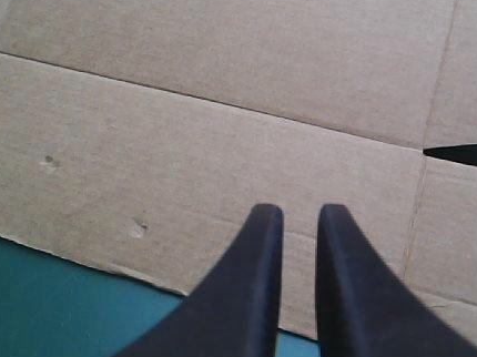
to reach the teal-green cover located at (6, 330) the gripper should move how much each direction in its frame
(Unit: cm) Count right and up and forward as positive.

-13.6, -12.0, +10.0

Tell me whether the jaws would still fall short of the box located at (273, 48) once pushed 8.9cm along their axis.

Yes.

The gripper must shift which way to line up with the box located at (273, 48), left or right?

left

